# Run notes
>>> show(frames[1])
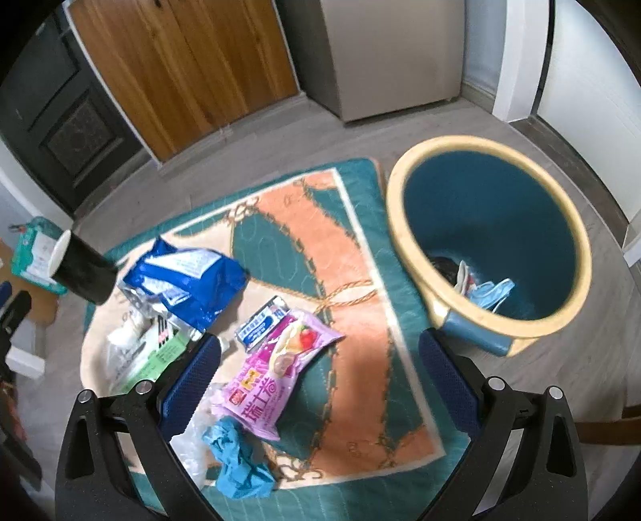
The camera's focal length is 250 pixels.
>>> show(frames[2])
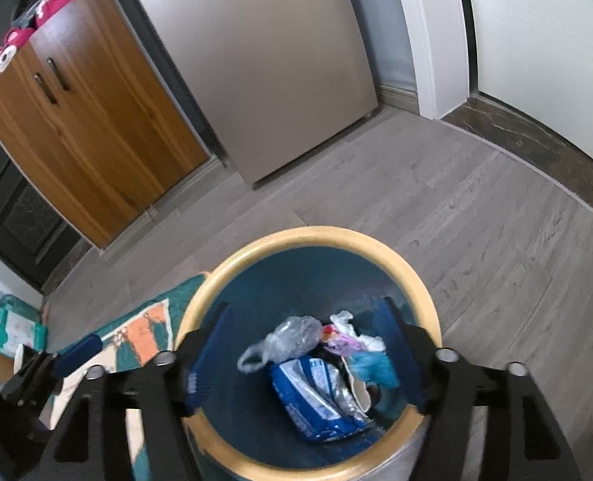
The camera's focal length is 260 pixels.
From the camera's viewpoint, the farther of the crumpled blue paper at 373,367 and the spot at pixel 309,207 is the spot at pixel 309,207.
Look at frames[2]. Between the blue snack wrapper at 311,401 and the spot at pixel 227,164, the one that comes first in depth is the blue snack wrapper at 311,401.
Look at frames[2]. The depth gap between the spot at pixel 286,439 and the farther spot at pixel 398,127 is 536 millimetres.
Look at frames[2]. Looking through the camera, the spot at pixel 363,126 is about 854 millimetres away.
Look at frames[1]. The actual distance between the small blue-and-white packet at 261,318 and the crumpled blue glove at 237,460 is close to 130 millimetres.
